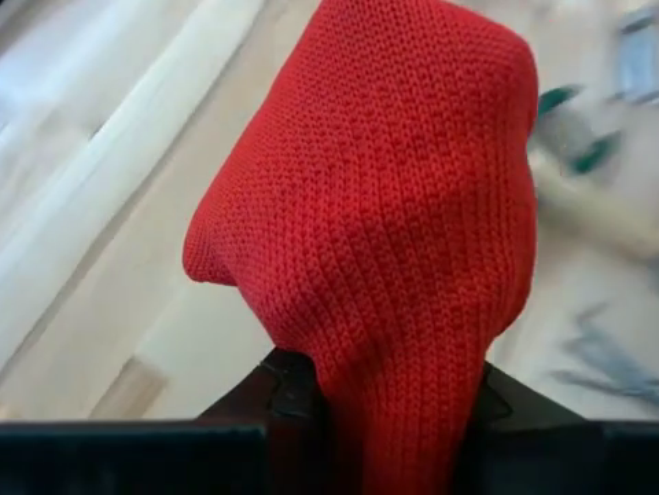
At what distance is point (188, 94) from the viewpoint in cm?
26.2

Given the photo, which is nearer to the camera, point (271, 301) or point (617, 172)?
point (271, 301)

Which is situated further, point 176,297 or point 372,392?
point 176,297

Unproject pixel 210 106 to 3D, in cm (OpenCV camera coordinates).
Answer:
(-7.0, -8.3, 26.1)

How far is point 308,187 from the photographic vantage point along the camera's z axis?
7.2cm

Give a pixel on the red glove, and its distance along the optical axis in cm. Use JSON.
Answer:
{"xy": [387, 206], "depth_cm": 6.7}

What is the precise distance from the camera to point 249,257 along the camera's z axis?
0.078m

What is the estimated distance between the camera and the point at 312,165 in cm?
7.3

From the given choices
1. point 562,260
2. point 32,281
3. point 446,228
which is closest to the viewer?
point 446,228

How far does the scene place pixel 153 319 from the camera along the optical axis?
0.749 ft

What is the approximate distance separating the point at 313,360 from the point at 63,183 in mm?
227

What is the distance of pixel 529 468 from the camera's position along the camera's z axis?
0.047 metres

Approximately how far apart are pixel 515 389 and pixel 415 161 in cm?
3.8

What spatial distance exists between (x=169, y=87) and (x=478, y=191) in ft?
0.798

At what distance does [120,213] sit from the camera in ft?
0.789

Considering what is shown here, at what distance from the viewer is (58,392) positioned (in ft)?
0.707

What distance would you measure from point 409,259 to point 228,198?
0.117 feet

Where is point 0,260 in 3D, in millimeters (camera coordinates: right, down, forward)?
(-173, 7, 229)
